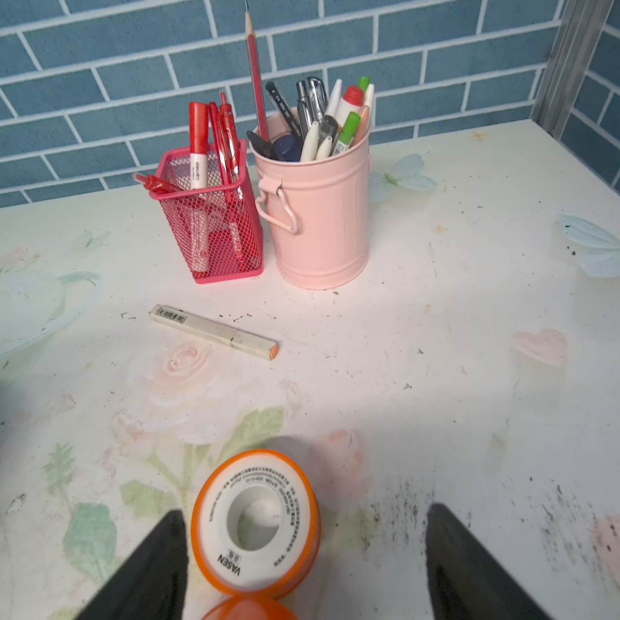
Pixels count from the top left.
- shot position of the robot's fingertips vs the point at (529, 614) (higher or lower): higher
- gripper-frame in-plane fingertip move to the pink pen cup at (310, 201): right: 9 mm; up: 46 mm
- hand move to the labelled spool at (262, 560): left: 19 mm; down: 102 mm; forward: 50 mm
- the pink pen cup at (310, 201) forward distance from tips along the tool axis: 212 mm
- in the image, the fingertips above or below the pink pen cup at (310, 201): below
